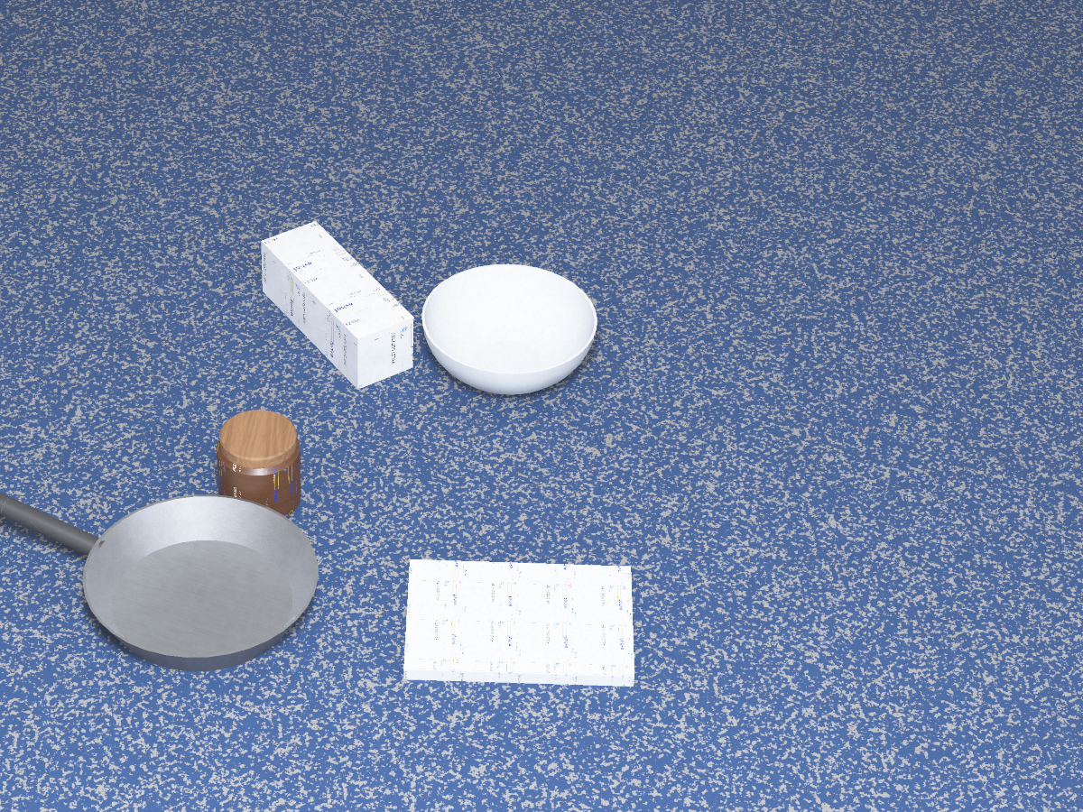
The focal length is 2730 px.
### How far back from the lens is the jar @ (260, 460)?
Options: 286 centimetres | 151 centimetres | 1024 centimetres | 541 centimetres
286 centimetres

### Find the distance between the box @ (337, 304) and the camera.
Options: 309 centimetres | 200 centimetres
309 centimetres

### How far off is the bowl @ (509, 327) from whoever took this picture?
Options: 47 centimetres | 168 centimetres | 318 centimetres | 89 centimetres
318 centimetres

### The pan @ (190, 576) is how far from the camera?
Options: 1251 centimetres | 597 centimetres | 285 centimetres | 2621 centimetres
285 centimetres

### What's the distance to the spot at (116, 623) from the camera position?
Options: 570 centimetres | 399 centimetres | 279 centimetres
279 centimetres

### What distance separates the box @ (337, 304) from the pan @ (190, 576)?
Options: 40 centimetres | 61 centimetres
40 centimetres

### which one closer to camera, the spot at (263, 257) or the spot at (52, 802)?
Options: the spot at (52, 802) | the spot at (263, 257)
the spot at (52, 802)

